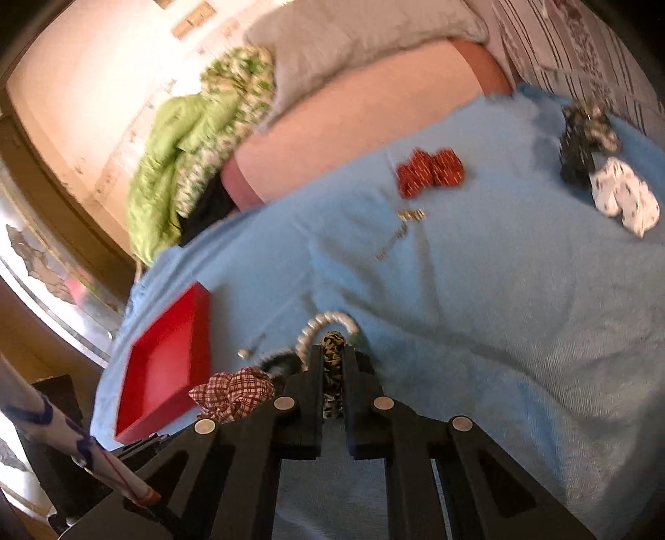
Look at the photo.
Of point column 210, row 363 and the leopard-print scrunchie located at column 333, row 366, the shallower in depth is the leopard-print scrunchie located at column 333, row 366.
Of point column 540, row 215 and point column 148, row 453, the shallower in depth is point column 148, row 453.
Of point column 262, row 345 and point column 290, row 189, the shallower in depth is point column 262, row 345.
